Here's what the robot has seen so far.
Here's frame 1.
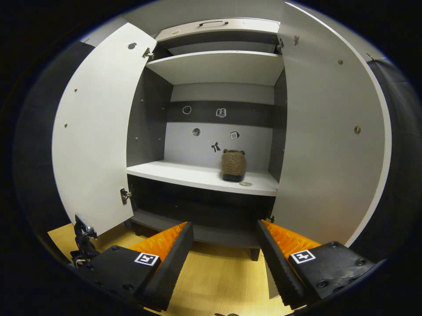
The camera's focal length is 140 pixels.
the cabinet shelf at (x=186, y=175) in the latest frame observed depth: 16.8 inches
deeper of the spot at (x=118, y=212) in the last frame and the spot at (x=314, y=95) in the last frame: The spot at (x=118, y=212) in the last frame
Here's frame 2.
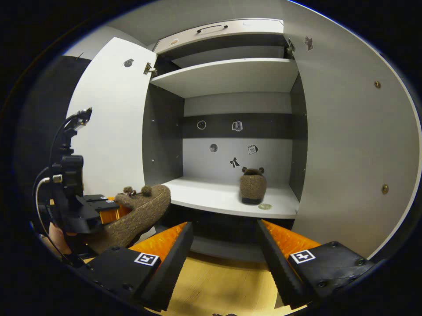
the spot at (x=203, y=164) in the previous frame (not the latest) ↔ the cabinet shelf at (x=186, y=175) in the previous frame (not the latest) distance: 8.9 inches
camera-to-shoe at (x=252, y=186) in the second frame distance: 13.5 inches
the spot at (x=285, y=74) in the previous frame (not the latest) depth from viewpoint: 13.9 inches
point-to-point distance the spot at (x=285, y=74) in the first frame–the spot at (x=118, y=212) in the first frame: 30.3 inches
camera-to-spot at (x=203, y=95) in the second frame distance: 23.5 inches
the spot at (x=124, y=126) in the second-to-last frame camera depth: 15.0 inches
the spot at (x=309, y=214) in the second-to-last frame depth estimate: 6.0 inches
